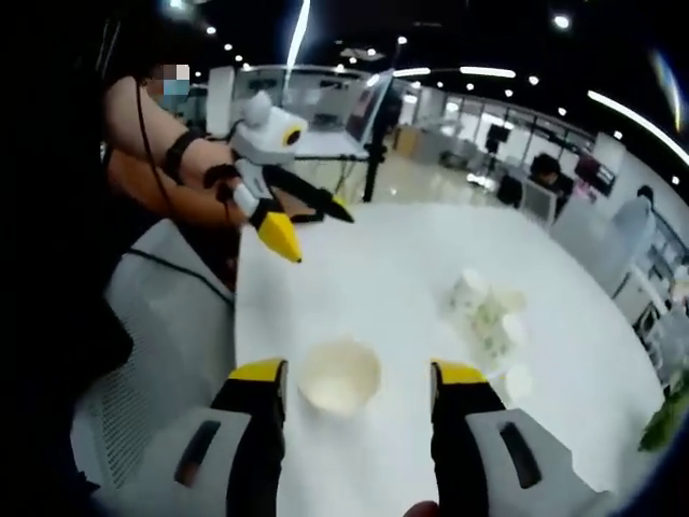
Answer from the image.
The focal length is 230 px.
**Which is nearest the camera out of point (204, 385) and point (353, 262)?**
Point (204, 385)

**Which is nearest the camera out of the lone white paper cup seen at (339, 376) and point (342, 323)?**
The lone white paper cup seen at (339, 376)

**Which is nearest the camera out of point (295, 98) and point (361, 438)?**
Point (361, 438)

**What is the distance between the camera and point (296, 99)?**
449.5 cm

